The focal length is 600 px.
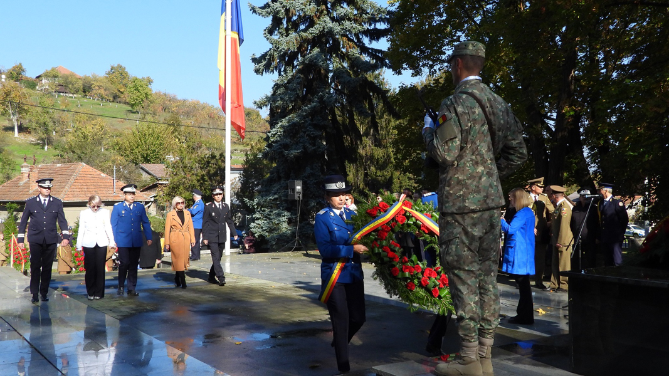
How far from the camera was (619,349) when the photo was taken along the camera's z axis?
4762 mm

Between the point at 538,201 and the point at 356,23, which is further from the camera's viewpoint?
the point at 356,23

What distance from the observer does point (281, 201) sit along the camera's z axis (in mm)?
28906

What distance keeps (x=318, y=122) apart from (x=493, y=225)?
24263mm

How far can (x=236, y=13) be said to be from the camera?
22.2 meters

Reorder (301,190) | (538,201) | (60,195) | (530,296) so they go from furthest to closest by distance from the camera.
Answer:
1. (60,195)
2. (301,190)
3. (538,201)
4. (530,296)

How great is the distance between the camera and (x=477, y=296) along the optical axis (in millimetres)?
4230

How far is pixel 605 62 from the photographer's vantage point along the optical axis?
52.0 feet

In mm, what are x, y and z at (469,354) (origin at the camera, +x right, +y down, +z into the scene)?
(972, 1195, 4293)

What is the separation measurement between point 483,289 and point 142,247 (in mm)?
12945

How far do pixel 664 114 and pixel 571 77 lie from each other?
6.40 metres

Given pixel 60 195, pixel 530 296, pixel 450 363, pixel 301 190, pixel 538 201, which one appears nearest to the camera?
pixel 450 363

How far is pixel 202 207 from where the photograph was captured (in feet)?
49.3

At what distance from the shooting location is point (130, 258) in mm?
11930

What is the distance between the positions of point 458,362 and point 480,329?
0.29 m

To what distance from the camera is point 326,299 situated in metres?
5.90

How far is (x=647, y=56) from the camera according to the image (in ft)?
44.8

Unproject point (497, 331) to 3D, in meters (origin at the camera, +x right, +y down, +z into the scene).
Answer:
(2.17, 1.91, 7.97)

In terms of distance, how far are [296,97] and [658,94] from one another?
62.3 feet

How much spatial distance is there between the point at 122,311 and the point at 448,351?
5.65 m

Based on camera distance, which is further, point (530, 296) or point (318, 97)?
point (318, 97)

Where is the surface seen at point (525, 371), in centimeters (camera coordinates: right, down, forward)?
(157, 152, 494)

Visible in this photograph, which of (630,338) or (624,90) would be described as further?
(624,90)
